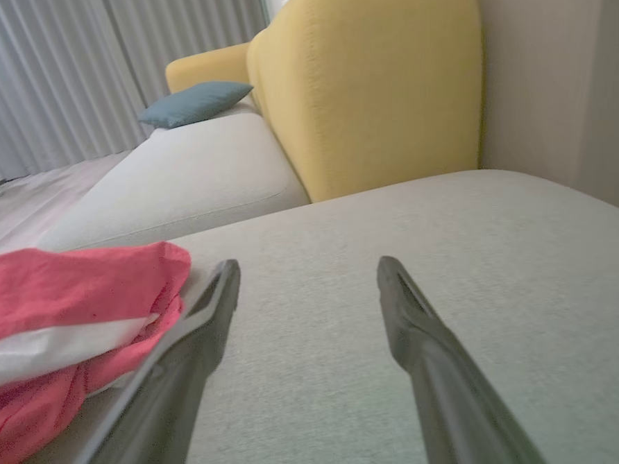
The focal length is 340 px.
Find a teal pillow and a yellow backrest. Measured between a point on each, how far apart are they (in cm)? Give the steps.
Teal pillow: at (187, 107), depth ≈ 157.7 cm
Yellow backrest: at (366, 52), depth ≈ 49.9 cm
Offset across the image ≈ 71.9 cm
Depth offset = 157.7 − 49.9 = 107.8 cm
Distance = √(offset across the image² + depth offset²) = √(71.9² + 107.8²) = 129.6 cm
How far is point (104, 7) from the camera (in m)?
2.991
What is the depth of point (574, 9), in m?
0.395
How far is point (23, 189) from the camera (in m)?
2.925
